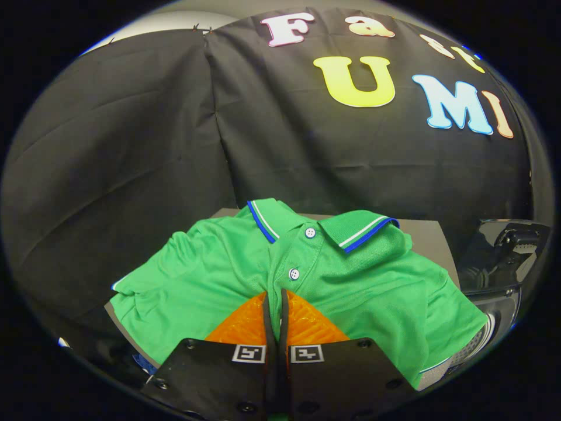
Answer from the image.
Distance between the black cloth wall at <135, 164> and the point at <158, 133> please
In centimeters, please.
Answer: 14.0
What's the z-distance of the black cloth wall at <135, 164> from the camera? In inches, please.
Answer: 18.1
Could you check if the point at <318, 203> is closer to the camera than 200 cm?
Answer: yes
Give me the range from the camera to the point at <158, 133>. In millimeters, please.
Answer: 496
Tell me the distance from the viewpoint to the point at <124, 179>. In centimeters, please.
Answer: 43.9
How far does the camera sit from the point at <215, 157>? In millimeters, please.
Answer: 703
